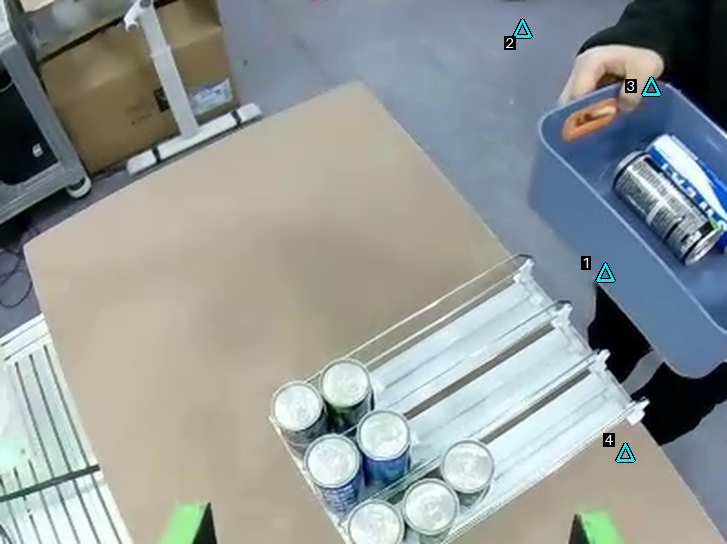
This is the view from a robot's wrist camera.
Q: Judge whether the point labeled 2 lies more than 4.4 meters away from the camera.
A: No.
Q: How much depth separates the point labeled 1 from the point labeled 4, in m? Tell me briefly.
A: The front-to-back separation from the point labeled 1 back to the point labeled 4 is 0.132 meters.
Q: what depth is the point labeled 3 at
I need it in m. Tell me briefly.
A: Seen from the camera, the point labeled 3 lies at a depth of 0.608 meters.
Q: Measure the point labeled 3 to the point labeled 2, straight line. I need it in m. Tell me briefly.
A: As the crow flies, the point labeled 3 to the point labeled 2 is 1.992 meters.
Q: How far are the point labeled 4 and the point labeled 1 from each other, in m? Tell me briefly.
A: Straight-line distance, the point labeled 4 to the point labeled 1: 0.265 meters.
